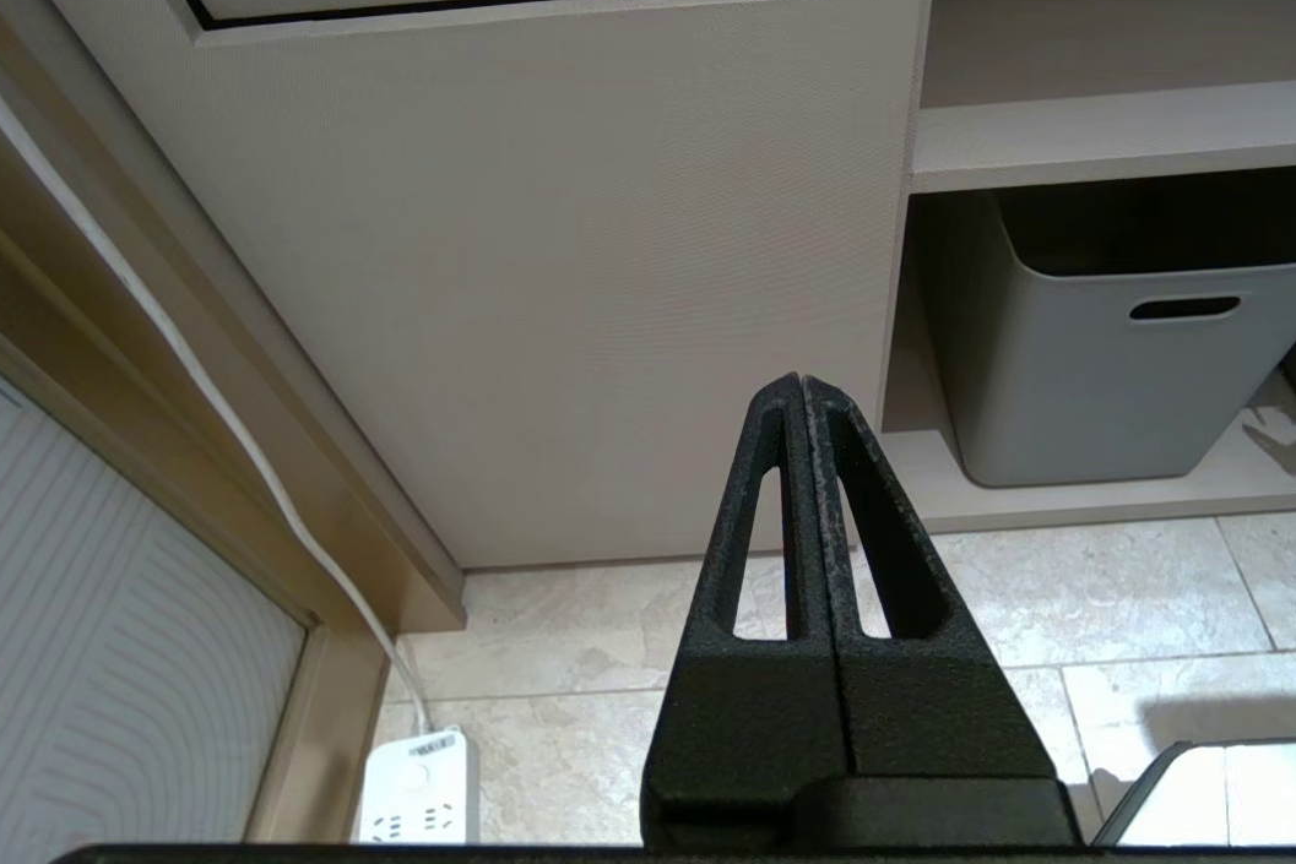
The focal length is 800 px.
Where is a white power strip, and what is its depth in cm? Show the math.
Location: (418, 786)
Opposite edges: (363, 786), (476, 786)
Size in the image = 476 - 363 = 113 px
Actual size ≈ 9.9 cm
Depth = focal length · actual size / size in the image = 800 · 9.9 / 113 = 70.1 cm
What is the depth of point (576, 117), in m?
0.424
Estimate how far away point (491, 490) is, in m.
0.706
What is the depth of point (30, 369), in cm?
42.7
